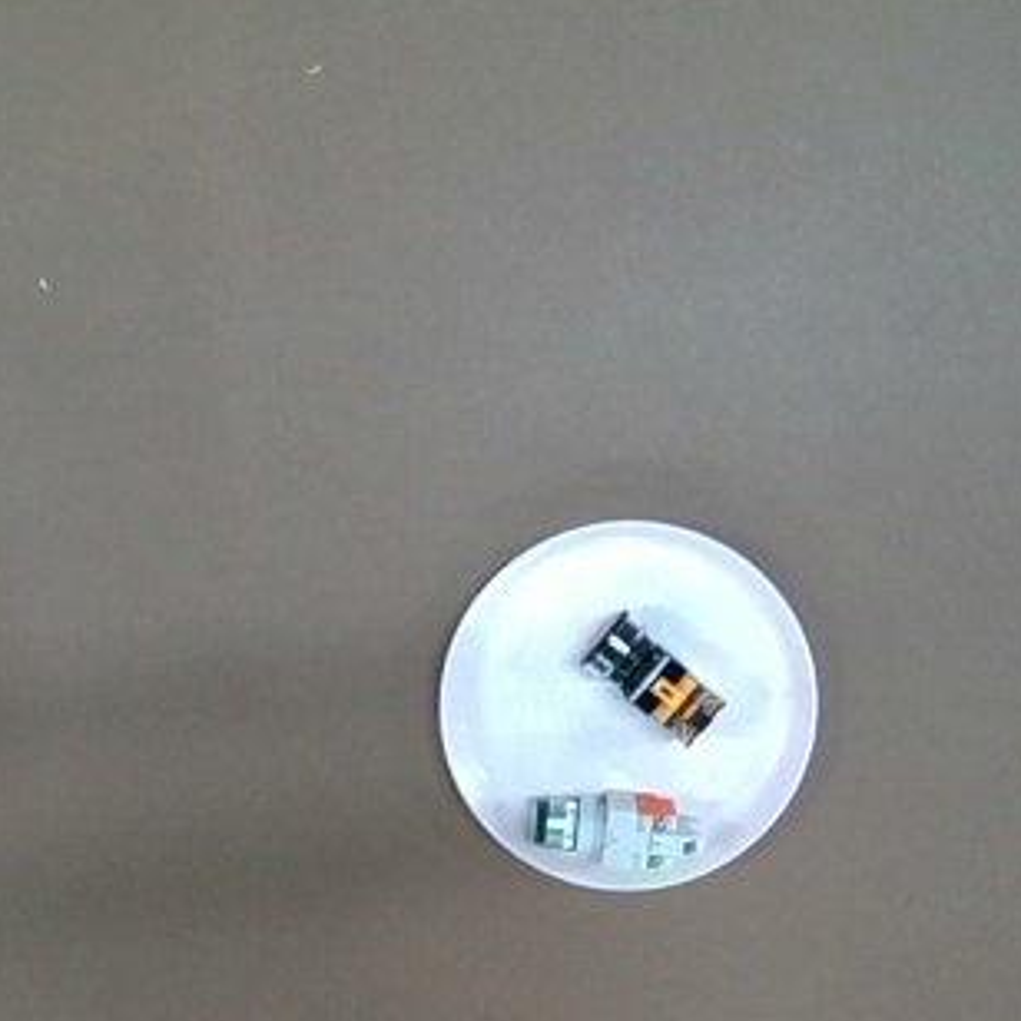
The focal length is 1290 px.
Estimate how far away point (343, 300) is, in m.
0.629
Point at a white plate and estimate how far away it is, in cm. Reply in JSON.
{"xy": [525, 628], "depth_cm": 64.5}
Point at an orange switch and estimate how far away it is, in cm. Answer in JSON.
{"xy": [658, 677], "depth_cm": 61.4}
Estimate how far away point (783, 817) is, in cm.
66.0
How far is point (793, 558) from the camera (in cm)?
63.8
